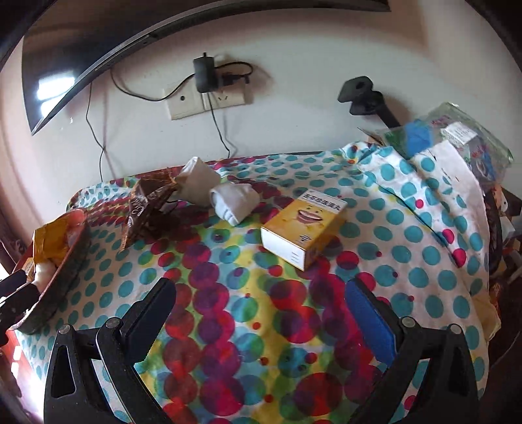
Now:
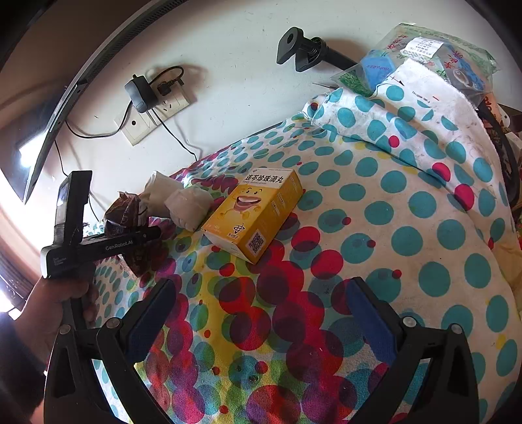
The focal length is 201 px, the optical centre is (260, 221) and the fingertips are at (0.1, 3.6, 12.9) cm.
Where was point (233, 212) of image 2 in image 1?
[297, 222]
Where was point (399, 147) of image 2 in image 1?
[422, 209]
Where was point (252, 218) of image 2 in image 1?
[316, 232]
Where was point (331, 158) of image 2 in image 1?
[367, 201]
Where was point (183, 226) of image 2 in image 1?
[227, 218]
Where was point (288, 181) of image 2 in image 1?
[342, 211]
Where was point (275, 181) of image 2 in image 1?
[333, 207]
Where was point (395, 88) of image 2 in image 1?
[429, 160]
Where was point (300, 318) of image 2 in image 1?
[344, 320]
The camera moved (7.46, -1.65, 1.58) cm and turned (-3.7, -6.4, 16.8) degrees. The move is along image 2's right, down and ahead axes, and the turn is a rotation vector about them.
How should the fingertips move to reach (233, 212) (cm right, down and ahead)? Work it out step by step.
In image 1: (297, 222)
Lens distortion: small
Without the rotation = (297, 222) rotated by (3.7, 6.4, -16.8) degrees = (317, 195)
Shift in x = 317 - 233 = 84 px
Pixels from centre = 317 - 260 = 57 px
Depth = (focal length * move right - pixels from centre * move ahead) / shift = (201 * 7.46 - 57 * 1.58) / 84 = (1499.46 - 90.06) / 84 = 1409.4 / 84 = 16.8 cm
Right of the camera = (x - centre x) * depth / focal length = (233 - 260) * 16.8 / 201 = -2.3 cm
Down from the camera = (y - centre y) * depth / focal length = (212 - 221) * 16.8 / 201 = -0.8 cm
From the fingertips = (right, down, depth) - fingertips = (-2.3, -0.8, 16.8) - (0.1, 3.6, 12.9) = (-2.4, -4.4, 3.9) cm
If I closed now, would that point be between the fingertips? no
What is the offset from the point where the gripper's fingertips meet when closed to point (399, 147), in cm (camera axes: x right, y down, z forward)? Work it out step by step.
In image 1: (422, 209)
Lens distortion: too large to triangulate
Depth ~ 15.0 cm
Right of the camera ~ 13.5 cm
Down from the camera ~ -7.1 cm
From the fingertips = (right, down, depth) - fingertips = (13.5, -7.1, 15.0) - (0.1, 3.6, 12.9) = (13.4, -10.7, 2.1) cm
If I closed now, would that point be between the fingertips? no
